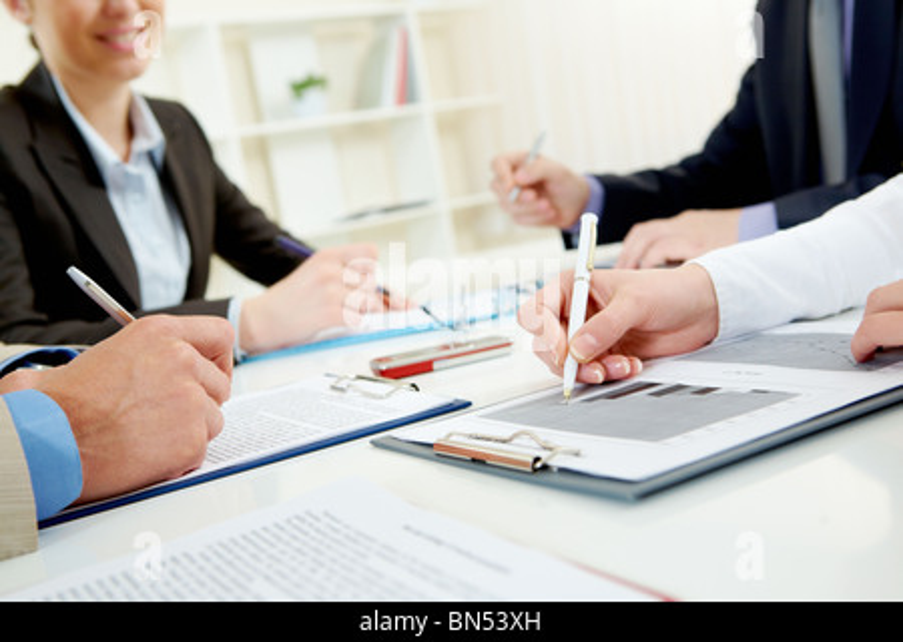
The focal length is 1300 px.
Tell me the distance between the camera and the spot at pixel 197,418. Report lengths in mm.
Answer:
903
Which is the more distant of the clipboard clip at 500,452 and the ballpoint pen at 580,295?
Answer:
ballpoint pen
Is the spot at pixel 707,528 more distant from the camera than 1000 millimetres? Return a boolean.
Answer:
false
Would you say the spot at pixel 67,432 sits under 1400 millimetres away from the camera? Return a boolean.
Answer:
true
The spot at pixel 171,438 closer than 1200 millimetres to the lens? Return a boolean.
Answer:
true
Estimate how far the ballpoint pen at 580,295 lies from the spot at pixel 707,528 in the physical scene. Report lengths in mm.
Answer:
307
